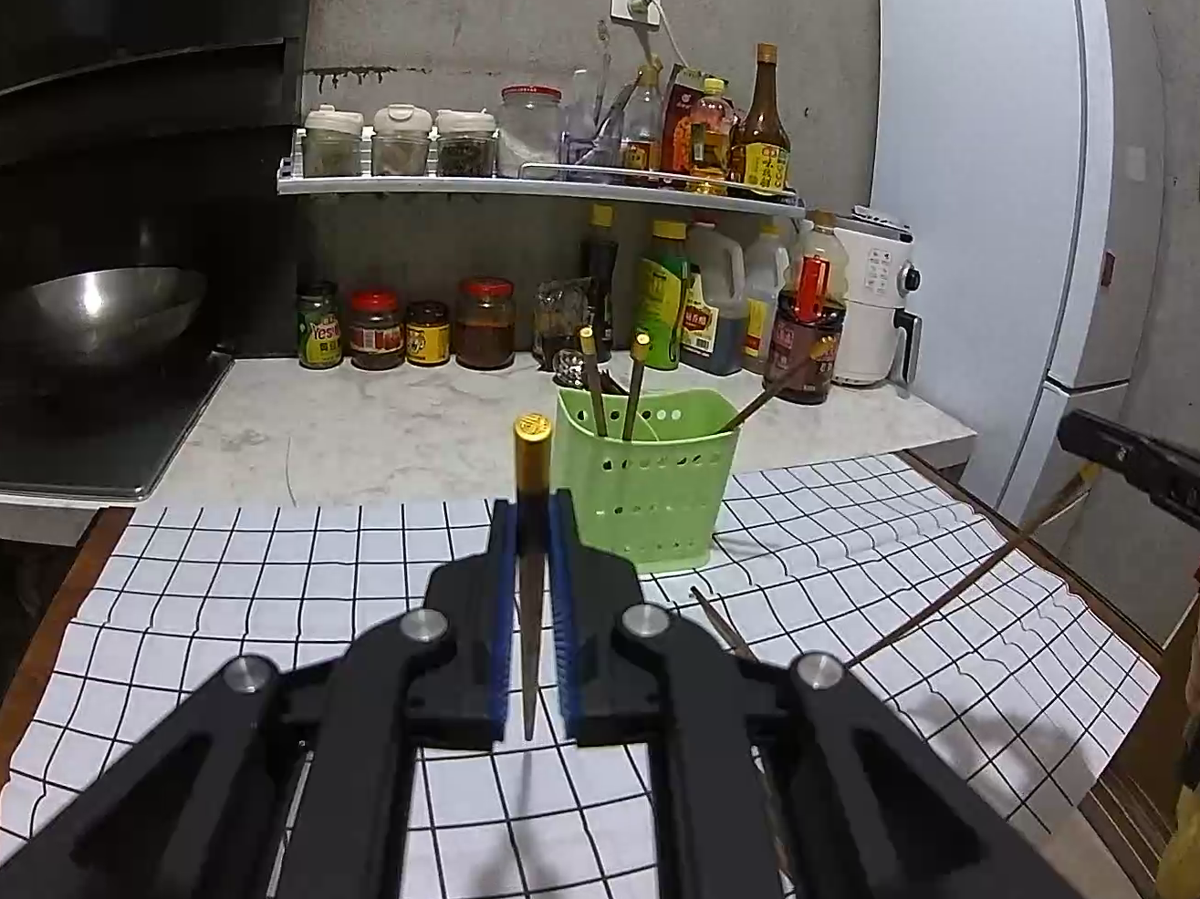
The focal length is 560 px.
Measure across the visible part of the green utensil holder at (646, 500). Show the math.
Actual size ≈ 15.1 cm
Opposite edges: (644, 396), (644, 573)
Apparent size = 573 - 396 = 177 px
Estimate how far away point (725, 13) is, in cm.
79.5
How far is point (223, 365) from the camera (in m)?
0.793
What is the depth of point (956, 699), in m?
0.273
